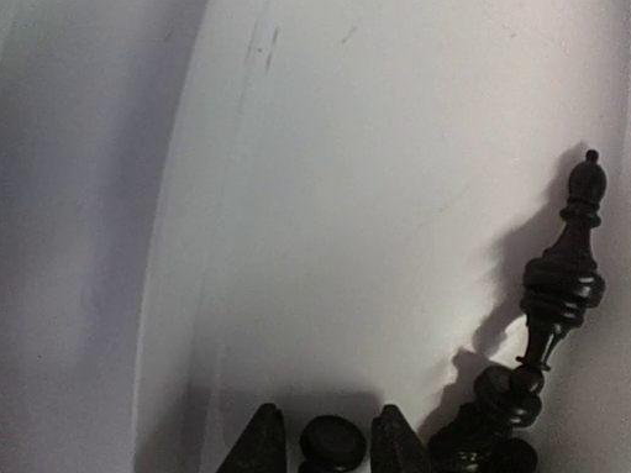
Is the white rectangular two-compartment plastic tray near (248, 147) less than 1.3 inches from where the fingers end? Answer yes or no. No.
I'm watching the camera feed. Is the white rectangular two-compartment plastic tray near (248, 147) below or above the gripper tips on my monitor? Above.
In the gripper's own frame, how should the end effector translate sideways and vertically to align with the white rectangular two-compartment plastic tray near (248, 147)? Left: 0.7 inches / up: 2.4 inches.
